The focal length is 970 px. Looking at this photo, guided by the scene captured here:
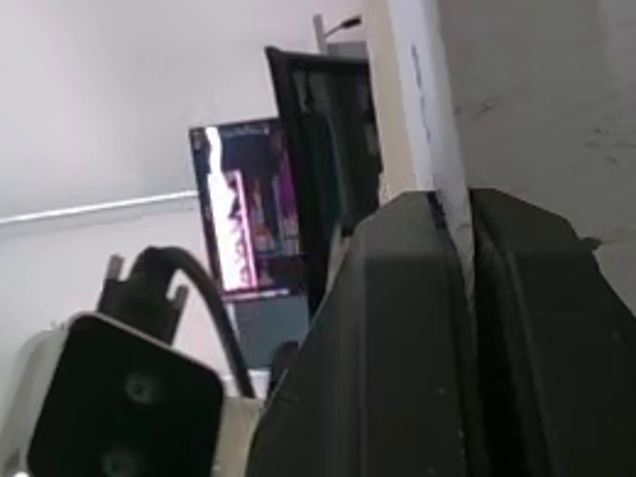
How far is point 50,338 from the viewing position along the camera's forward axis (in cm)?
22.0

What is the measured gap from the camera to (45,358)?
21.5 cm

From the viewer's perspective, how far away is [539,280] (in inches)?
3.02

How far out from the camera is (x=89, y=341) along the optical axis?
21.6 cm

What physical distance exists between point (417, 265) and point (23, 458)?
0.142m

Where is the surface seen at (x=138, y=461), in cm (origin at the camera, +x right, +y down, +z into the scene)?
(-3.8, 4.7, 21.3)

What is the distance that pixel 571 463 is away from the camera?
6.5 centimetres

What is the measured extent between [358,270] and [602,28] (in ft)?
0.229

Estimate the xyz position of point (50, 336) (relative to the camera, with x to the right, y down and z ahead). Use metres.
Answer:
(-0.059, 0.021, 0.222)

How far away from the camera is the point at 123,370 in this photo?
0.217m

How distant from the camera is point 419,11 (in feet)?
0.285

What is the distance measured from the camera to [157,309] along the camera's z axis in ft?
0.840

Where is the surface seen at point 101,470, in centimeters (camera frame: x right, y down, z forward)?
(-4.4, 4.7, 20.8)

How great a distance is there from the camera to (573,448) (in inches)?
2.59

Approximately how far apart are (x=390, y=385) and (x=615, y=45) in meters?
0.080

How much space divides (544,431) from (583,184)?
68 millimetres
